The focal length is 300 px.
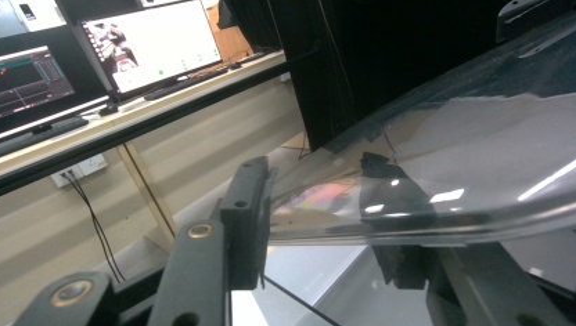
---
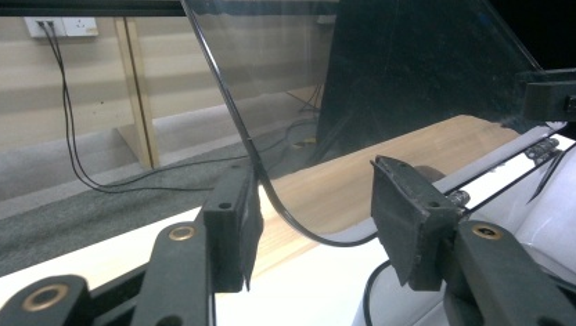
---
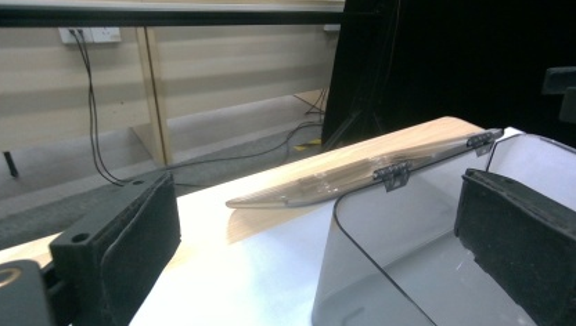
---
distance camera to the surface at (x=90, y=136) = 114.5 cm
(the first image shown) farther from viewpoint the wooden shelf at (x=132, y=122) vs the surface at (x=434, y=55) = the surface at (x=434, y=55)
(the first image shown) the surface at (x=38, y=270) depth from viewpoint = 103.7 cm
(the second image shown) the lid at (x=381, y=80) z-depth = 20.5 cm
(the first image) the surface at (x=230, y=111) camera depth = 150.9 cm
